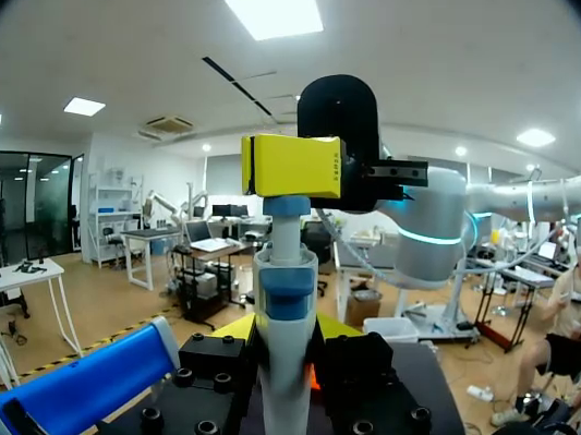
Q1. How far off is point column 120, row 180 from whoever took this picture (centimeters)? A rough figure will do. Write numbers in words.
A1. three hundred sixty-one centimetres

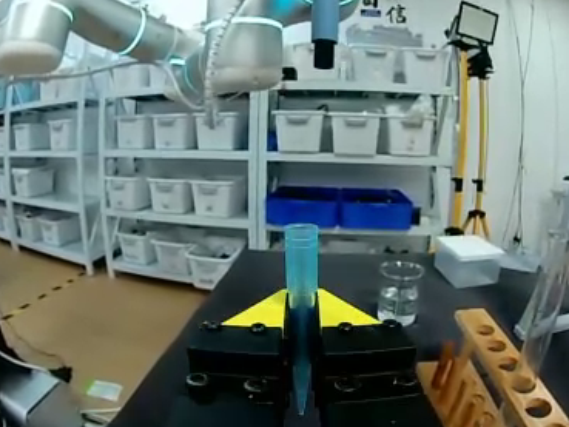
Q2. How far off is point column 85, row 252 from whoever took this picture (centimeters)? A rough figure will do. Write numbers in words.
A2. two hundred twenty-two centimetres

